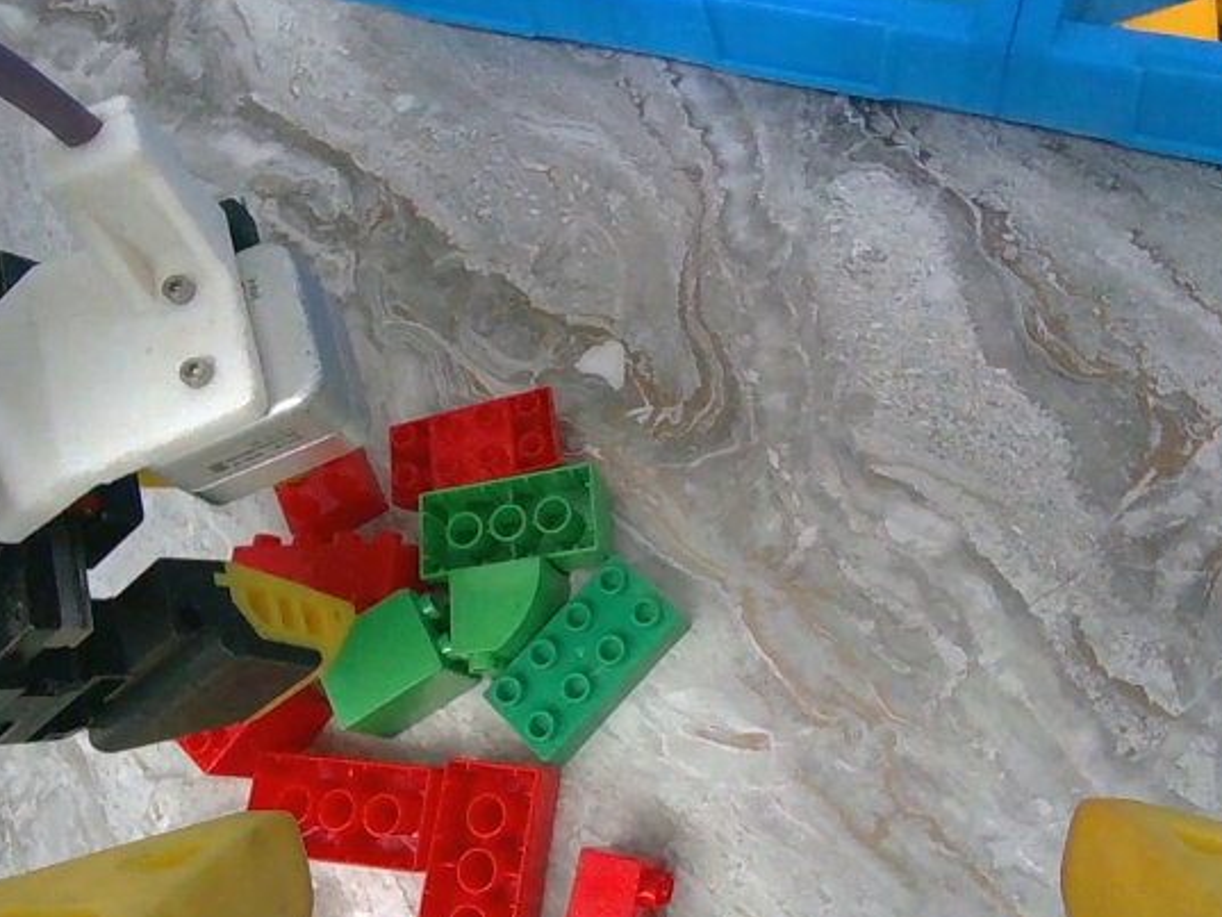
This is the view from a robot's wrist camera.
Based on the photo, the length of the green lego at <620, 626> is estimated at 0.062 m.
